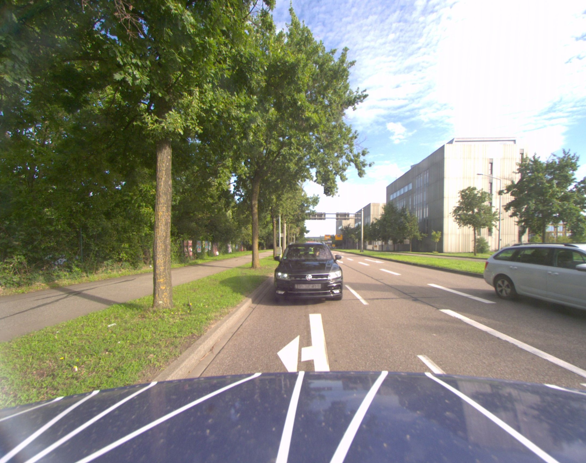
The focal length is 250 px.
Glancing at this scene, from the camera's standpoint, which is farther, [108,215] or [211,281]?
[108,215]

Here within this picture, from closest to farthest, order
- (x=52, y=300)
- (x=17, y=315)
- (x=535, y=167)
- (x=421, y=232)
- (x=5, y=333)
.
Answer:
(x=5, y=333)
(x=17, y=315)
(x=52, y=300)
(x=535, y=167)
(x=421, y=232)

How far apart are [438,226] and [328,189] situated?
174 feet

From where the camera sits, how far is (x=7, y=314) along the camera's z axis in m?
5.49

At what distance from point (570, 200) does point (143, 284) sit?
109 feet

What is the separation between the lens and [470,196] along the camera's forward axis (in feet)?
108

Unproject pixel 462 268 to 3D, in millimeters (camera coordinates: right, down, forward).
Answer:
(9284, 2042, 12937)

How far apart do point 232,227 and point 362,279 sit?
17.1 meters

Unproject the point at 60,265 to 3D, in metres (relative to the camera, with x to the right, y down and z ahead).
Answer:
(-7.70, 1.15, 8.39)

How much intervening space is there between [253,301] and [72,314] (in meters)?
4.01

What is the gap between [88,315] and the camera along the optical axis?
18.1 feet

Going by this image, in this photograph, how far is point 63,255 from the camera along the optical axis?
30.6ft

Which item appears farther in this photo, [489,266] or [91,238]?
[91,238]

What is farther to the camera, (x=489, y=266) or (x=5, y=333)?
(x=489, y=266)

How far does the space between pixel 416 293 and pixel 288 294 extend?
469 cm

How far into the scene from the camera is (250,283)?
32.3 ft

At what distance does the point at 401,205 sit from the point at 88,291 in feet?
265

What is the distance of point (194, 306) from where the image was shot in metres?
6.07

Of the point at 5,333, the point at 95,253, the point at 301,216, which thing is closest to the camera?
the point at 5,333

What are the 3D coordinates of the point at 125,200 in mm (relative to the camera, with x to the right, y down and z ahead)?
(-7083, -1257, 10852)

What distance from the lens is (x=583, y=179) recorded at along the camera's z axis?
72.3 feet

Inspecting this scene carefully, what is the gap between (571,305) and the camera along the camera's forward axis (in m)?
4.48

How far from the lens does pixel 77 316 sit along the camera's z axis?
5.43m
